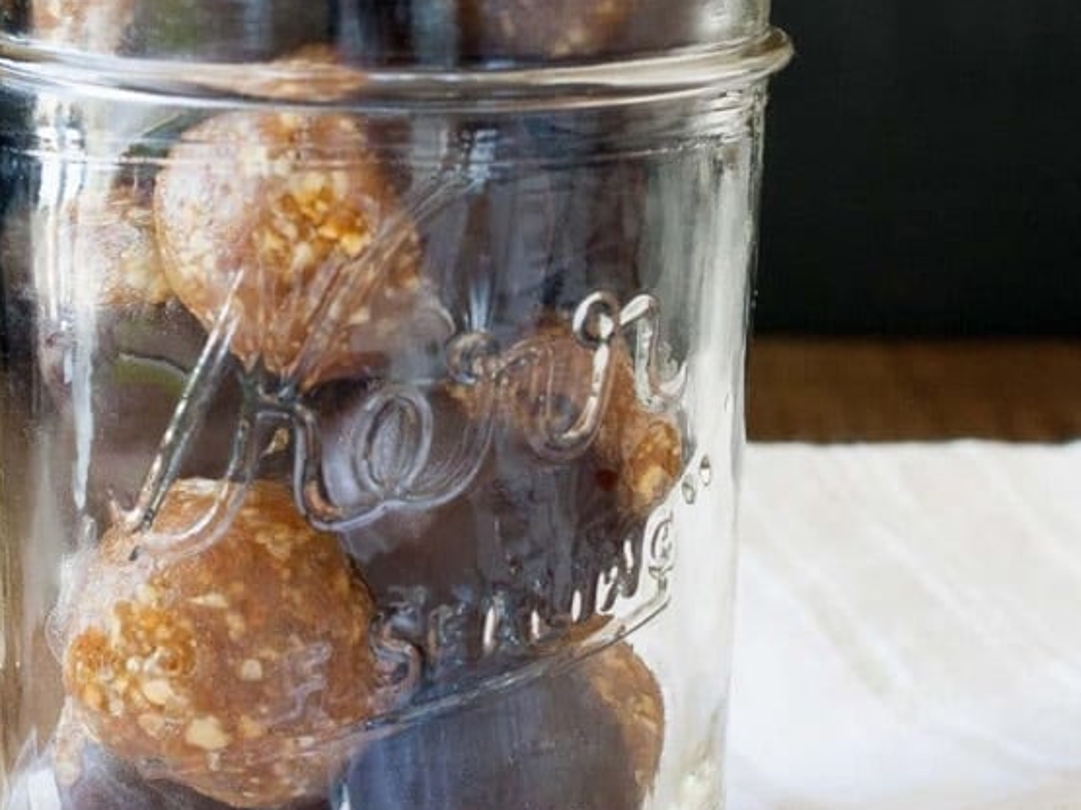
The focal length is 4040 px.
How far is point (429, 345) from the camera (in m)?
0.42
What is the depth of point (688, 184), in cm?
44.6
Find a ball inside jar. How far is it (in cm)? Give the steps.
Location: (230, 647)
Edges: (98, 546), (353, 748)
Size in the image = √((353 − 98)² + (748 − 546)²) = 325 px
Physical size ≈ 3.4 cm
Distance = focal length × physical size / size in the image = 4040 × 3.4 / 325 = 42.3 cm
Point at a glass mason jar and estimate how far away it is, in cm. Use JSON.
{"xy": [361, 365], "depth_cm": 41.9}
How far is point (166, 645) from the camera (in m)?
0.42
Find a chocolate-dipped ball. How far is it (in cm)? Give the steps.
Location: (511, 505)
Edges: (371, 583), (655, 407)
Size in the image = √((655 − 371)² + (583 − 407)²) = 334 px
Physical size ≈ 3.5 cm
Distance = focal length × physical size / size in the image = 4040 × 3.5 / 334 = 42.3 cm
